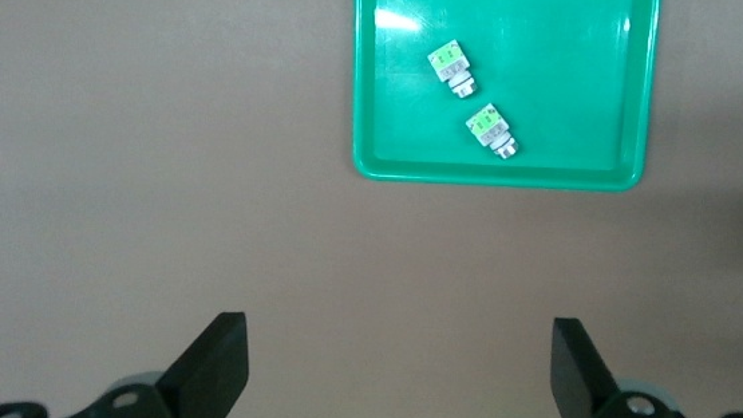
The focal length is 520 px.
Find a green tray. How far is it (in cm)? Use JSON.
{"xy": [557, 38], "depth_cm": 59.8}
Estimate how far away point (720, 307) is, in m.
0.644
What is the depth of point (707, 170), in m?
0.615
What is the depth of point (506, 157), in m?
0.612
